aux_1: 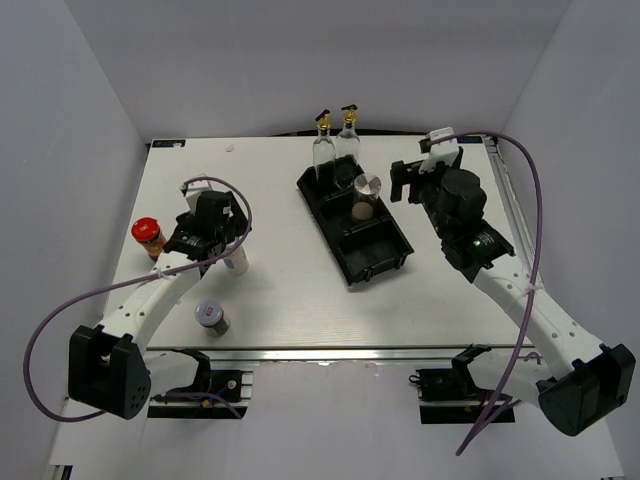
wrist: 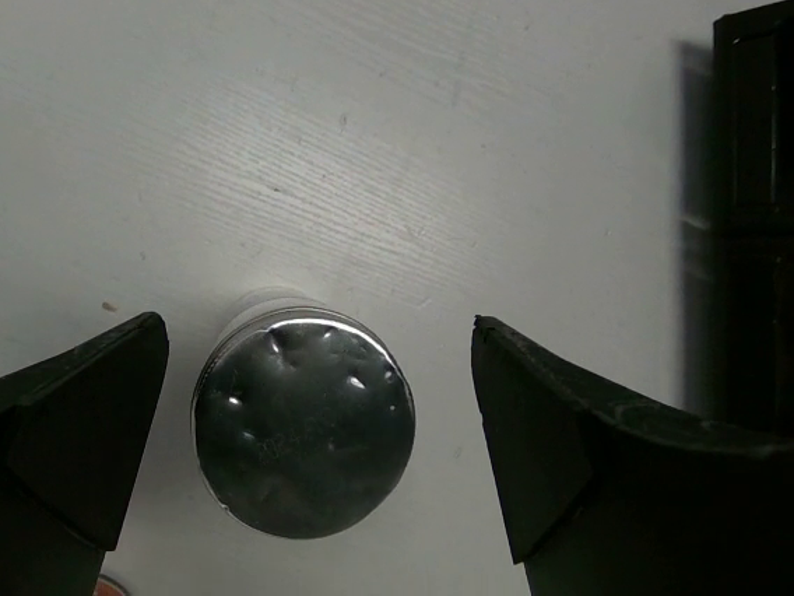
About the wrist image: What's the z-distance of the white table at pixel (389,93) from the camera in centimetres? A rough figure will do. roughly 29 cm
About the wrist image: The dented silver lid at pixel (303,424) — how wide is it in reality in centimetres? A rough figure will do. roughly 6 cm
